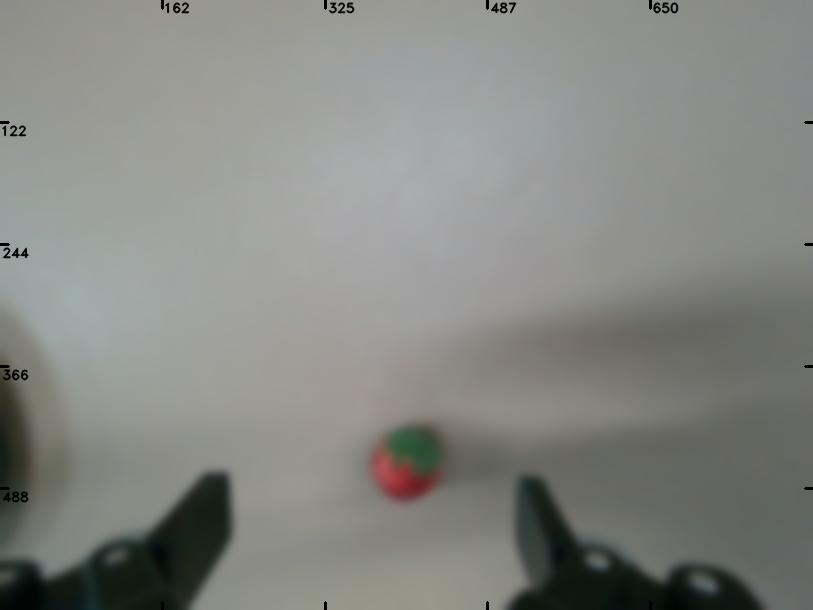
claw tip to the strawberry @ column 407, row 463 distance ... 59 mm.
